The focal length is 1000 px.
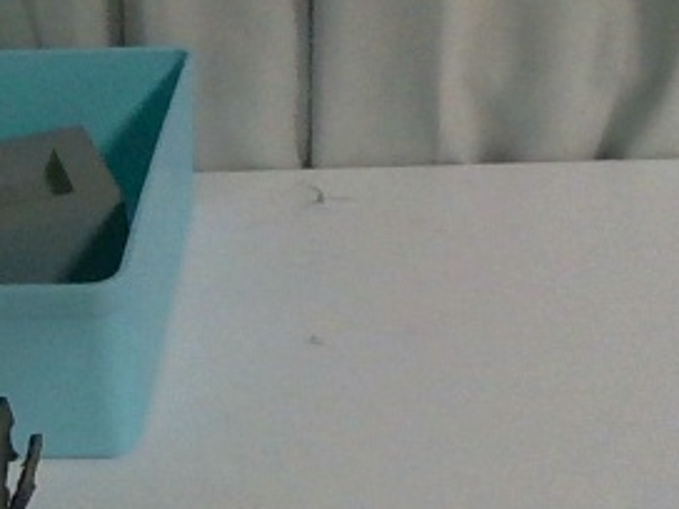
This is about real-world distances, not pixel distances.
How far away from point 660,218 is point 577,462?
0.703ft

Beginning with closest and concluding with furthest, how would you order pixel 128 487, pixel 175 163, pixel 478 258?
1. pixel 128 487
2. pixel 175 163
3. pixel 478 258

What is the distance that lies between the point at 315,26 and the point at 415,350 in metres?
0.214

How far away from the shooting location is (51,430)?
435mm

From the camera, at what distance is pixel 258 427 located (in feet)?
1.534

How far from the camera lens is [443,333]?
52.3 cm

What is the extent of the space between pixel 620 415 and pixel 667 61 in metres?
0.259

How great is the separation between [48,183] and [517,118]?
31.5 cm

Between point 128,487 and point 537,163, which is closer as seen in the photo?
point 128,487

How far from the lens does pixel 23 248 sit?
456mm

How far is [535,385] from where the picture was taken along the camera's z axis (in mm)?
492

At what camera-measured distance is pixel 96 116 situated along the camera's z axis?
59.0 centimetres

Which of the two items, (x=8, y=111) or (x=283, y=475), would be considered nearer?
(x=283, y=475)

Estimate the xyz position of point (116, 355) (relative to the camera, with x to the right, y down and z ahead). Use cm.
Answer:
(-9.3, 4.1, 41.2)

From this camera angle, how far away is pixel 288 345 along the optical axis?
51.5cm

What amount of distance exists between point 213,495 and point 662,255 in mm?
298

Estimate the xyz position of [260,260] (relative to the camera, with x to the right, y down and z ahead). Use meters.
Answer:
(-0.046, 0.003, 0.574)

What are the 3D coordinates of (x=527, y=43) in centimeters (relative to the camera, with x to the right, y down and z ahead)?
(11.7, -13.2, 61.8)

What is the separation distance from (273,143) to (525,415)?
26.5cm

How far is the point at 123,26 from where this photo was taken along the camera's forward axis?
594 millimetres

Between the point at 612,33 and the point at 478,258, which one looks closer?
the point at 478,258

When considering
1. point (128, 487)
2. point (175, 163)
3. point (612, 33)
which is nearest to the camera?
point (128, 487)

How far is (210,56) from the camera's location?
23.76 inches
